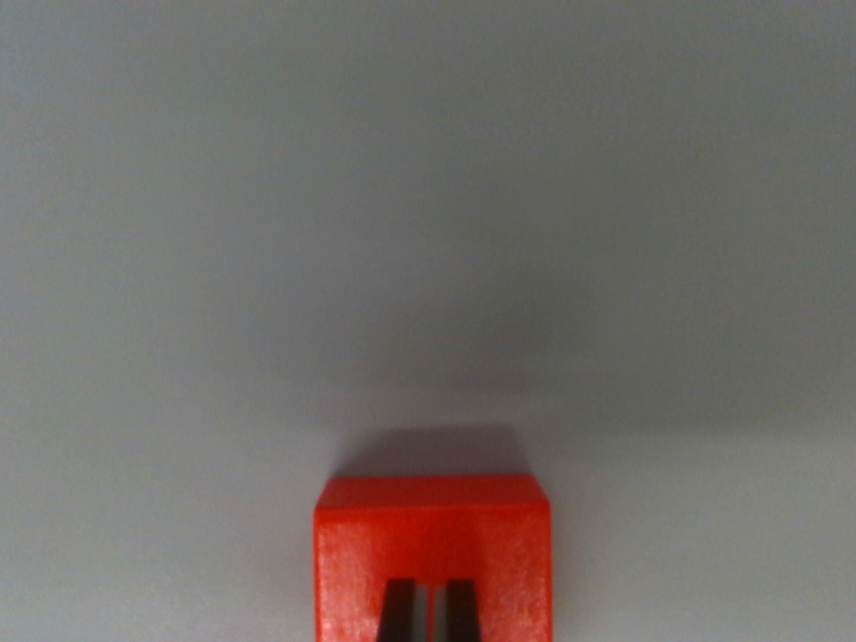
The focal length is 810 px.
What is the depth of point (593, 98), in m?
0.165
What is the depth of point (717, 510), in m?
0.174
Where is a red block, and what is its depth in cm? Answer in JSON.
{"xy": [435, 531], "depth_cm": 15.2}
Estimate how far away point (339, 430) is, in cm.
17.0
